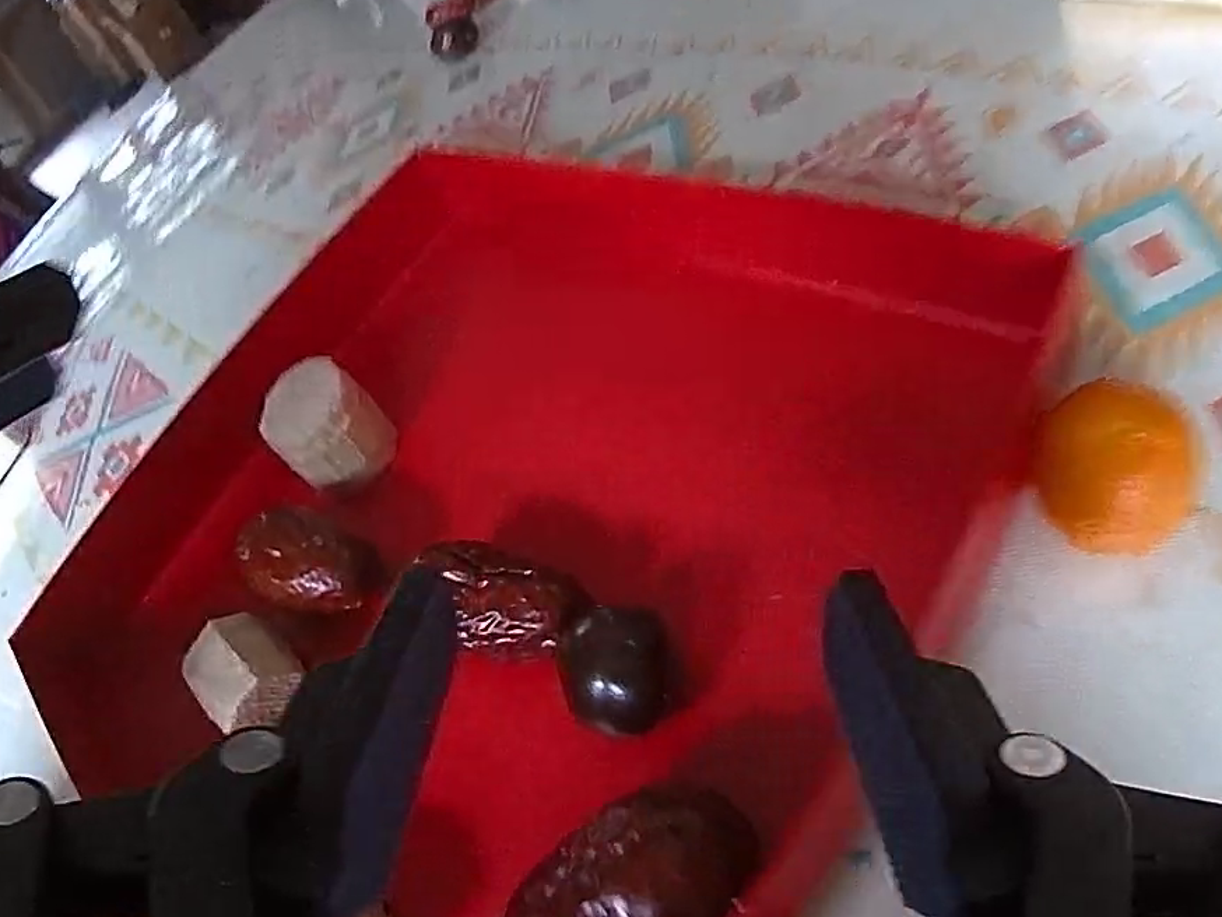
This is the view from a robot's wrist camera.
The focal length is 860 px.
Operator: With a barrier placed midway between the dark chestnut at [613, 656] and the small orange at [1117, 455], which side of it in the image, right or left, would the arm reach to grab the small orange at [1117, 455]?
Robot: Right.
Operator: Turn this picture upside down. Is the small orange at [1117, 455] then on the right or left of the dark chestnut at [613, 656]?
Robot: Left.
